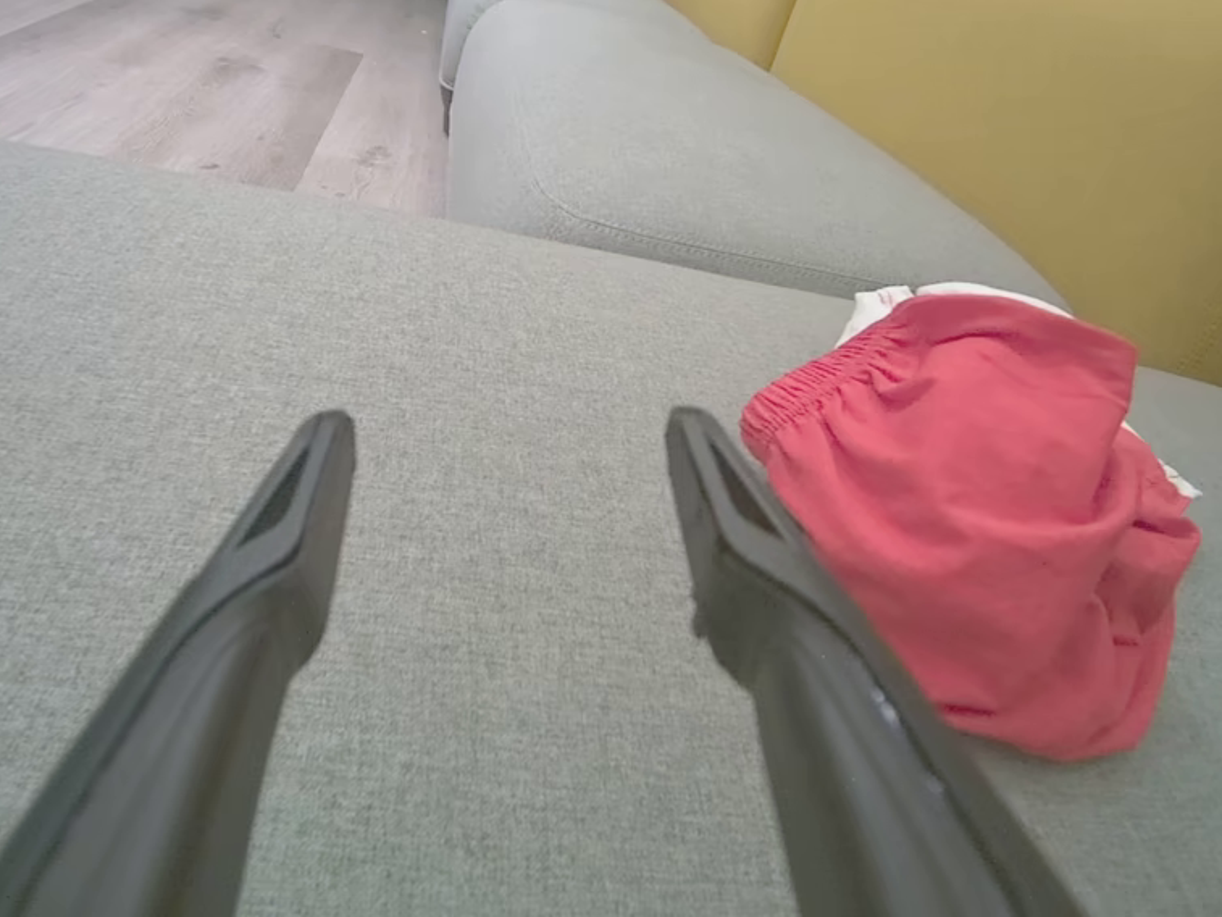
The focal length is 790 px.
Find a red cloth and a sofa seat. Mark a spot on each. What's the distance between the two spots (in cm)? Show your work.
Red cloth: pixel (990, 507), depth ≈ 20.8 cm
Sofa seat: pixel (638, 147), depth ≈ 72.4 cm
Offset across the image ≈ 24.2 cm
Depth offset = 72.4 − 20.8 = 51.6 cm
Straight-line distance = √(offset across the image² + depth offset²) = √(24.2² + 51.6²) = 57.0 cm
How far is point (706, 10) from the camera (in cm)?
202.4
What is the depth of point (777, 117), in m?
0.965
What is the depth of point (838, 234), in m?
0.679
